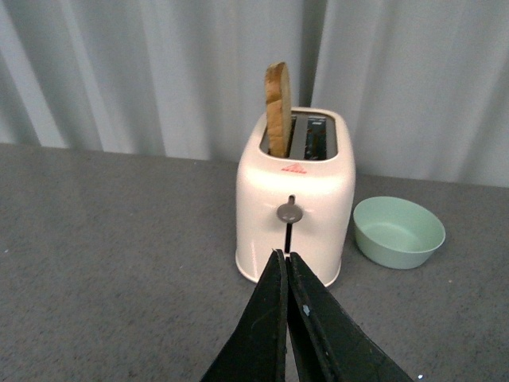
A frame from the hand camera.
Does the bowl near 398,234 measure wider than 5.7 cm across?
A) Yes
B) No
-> A) Yes
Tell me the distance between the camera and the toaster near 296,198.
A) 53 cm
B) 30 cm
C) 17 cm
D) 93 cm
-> B) 30 cm
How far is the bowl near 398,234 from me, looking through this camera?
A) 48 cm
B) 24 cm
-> A) 48 cm
